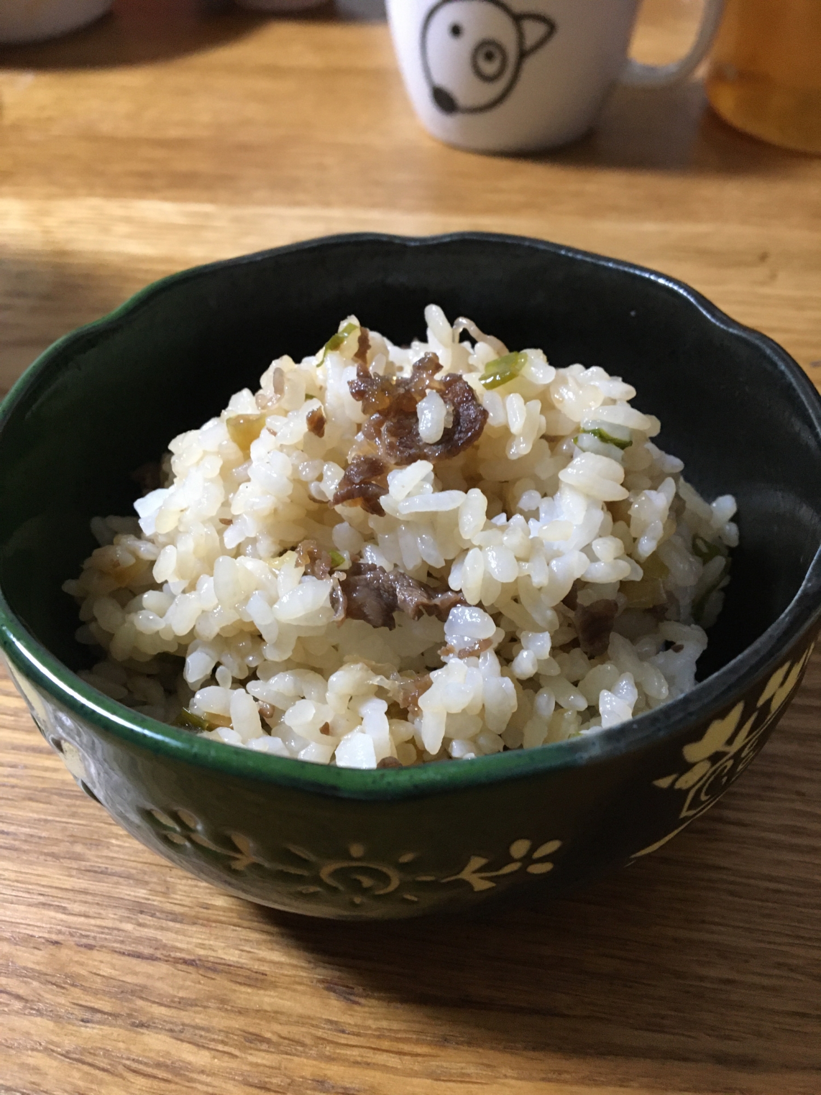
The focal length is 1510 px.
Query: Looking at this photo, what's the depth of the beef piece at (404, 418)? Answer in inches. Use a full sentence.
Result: Seen from the camera, the beef piece at (404, 418) lies at a depth of 9.2 inches.
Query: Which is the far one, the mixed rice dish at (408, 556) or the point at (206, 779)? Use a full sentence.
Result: Depth comparison of the mixed rice dish at (408, 556) and the point at (206, 779): the farther is the mixed rice dish at (408, 556).
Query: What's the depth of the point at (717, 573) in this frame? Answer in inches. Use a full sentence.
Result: The estimated depth of the point at (717, 573) from the camera is 9.7 inches.
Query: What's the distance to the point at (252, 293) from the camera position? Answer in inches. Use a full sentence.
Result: In camera coordinates, the point at (252, 293) has a depth of 10.6 inches.
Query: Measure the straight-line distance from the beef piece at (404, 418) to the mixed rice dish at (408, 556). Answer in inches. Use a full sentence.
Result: Measured in 3D, the distance from the beef piece at (404, 418) to the mixed rice dish at (408, 556) is 0.9 inches.
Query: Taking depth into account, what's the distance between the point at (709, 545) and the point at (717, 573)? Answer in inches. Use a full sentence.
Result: The vector from the point at (709, 545) to the point at (717, 573) has a length of 0.2 inches.
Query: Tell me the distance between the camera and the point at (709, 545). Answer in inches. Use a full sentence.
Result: From where the picture was taken, the point at (709, 545) is about 9.8 inches away.
